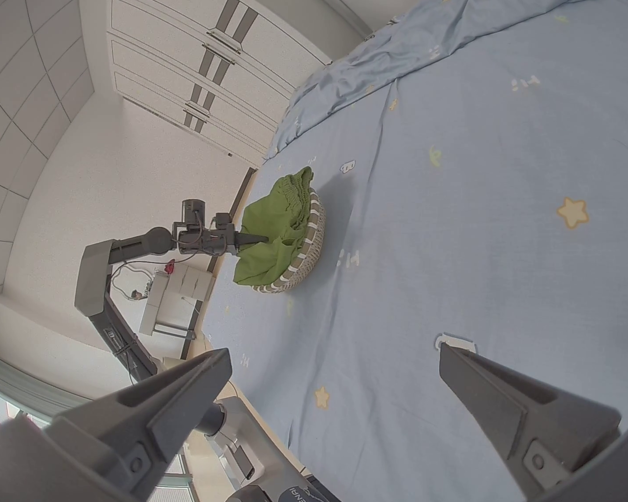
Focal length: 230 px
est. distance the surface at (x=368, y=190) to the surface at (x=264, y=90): 54.2 in
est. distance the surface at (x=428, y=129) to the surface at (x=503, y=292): 12.4 in
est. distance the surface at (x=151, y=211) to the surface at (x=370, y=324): 127.7 in
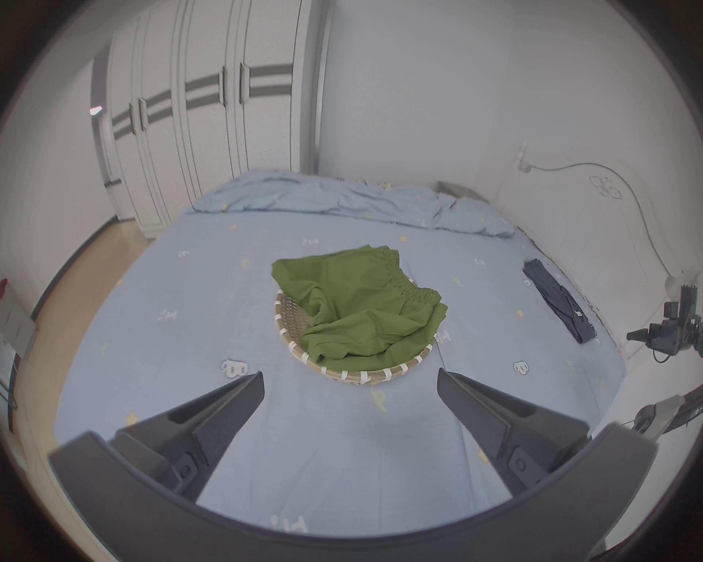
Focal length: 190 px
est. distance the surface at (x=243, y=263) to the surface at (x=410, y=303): 16.9 in
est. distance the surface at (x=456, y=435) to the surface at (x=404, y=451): 3.7 in
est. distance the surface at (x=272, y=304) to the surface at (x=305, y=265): 5.0 in
